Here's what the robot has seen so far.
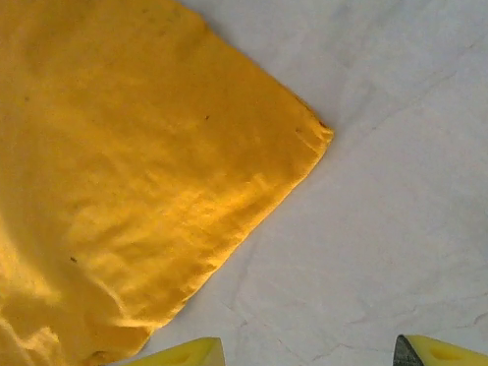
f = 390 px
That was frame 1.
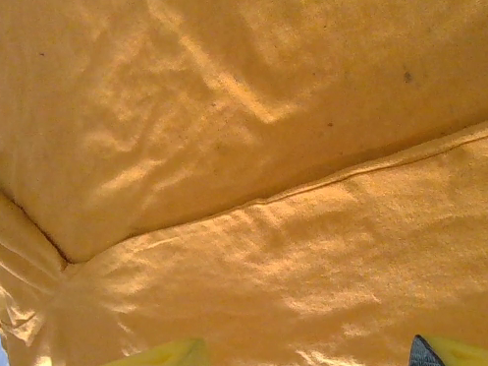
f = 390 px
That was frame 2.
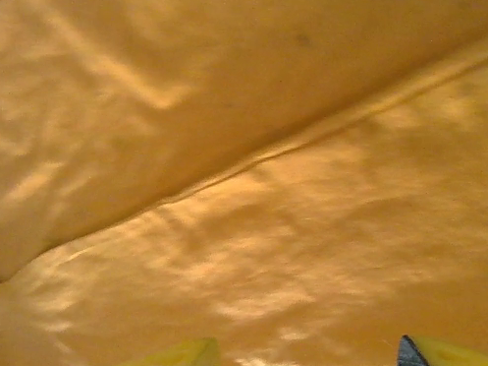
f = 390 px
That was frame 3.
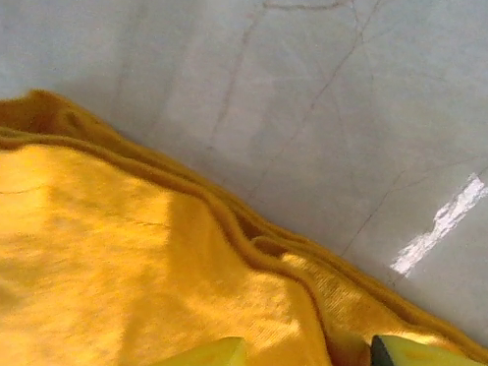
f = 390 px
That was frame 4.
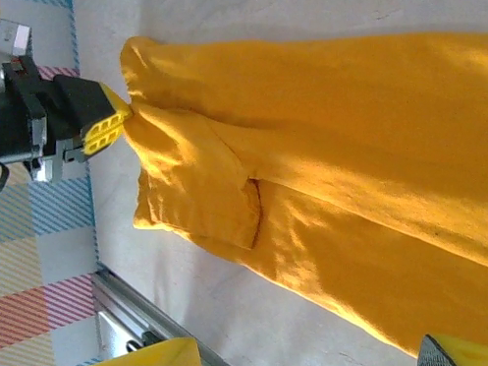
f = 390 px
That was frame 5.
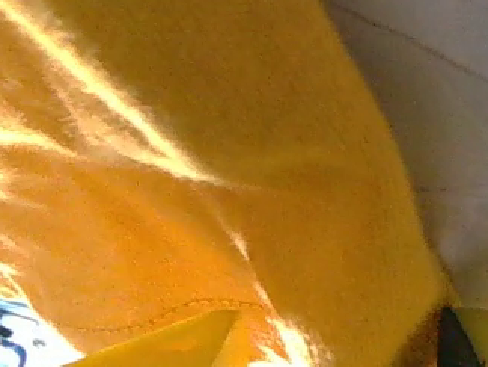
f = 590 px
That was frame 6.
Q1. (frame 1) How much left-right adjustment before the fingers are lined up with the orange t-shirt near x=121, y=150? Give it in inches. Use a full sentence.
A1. Relative to the jaws, the side-to-side position of the orange t-shirt near x=121, y=150 is 5.7 inches to the left.

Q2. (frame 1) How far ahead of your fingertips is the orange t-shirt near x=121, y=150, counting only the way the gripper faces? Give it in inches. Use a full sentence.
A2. Depth-wise, along the approach, the orange t-shirt near x=121, y=150 lies in front of the fingers by 8.8 inches.

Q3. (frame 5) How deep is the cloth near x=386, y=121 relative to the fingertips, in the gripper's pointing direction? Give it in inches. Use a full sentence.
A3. Along the gripper's pointing direction, the cloth near x=386, y=121 lies ahead of the fingertips by 6.4 inches.

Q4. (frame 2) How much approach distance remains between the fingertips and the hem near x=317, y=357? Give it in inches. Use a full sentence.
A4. The forward distance from the fingertips along the gripper's pointing direction to the hem near x=317, y=357 is 4.0 inches.

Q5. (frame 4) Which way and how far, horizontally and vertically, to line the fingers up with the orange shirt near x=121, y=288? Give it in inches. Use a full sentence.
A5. The end effector points straight at the orange shirt near x=121, y=288 after shifting 2.2 inches to the left and 0.0 inches up.

